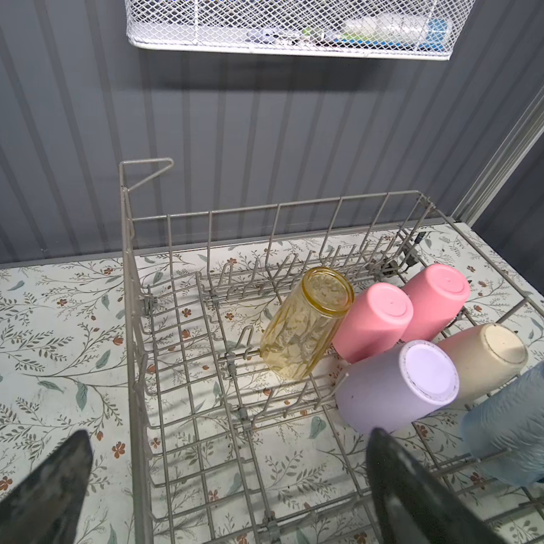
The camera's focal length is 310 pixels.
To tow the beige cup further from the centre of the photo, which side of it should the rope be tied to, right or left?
Right
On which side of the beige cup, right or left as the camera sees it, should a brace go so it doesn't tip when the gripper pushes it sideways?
Right
